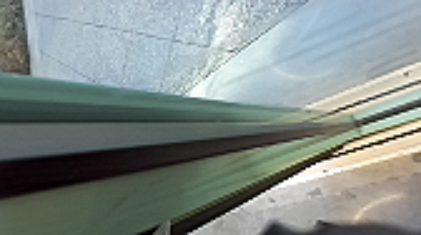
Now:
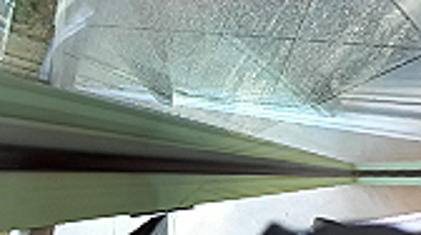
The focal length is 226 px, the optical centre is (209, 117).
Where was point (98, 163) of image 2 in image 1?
moved
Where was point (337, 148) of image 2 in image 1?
[340, 65]
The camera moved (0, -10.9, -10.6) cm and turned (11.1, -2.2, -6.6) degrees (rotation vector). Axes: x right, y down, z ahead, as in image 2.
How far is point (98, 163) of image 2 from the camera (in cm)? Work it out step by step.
In image 1: it moved, so can't triangulate
Depth by eye ≈ 14.5 cm
